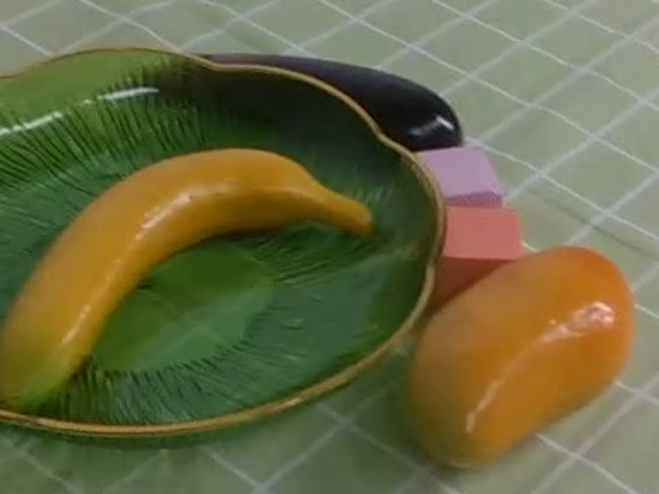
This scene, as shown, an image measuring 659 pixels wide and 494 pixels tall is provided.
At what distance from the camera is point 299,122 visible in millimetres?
679

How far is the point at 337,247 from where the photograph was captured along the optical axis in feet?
2.100

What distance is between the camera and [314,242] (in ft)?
2.106

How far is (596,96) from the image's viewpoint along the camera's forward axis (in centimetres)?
77.0

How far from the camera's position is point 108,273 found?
22.72 inches

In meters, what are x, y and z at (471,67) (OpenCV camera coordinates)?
(0.071, -0.090, 0.782)

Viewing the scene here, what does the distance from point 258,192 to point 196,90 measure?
0.085m

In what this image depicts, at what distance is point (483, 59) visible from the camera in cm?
78.9

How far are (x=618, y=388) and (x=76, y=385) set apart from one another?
0.680 ft

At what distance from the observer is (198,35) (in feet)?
2.583

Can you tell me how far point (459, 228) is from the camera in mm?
611

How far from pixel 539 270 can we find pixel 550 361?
4.0cm

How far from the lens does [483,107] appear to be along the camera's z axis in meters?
0.754

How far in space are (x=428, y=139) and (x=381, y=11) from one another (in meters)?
0.172

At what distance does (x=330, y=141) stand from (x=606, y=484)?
201mm

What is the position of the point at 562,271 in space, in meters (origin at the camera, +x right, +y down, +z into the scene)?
(0.086, 0.009, 0.571)

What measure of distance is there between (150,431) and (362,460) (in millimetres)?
80

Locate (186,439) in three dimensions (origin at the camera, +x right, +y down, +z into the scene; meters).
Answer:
(-0.050, 0.067, 0.539)
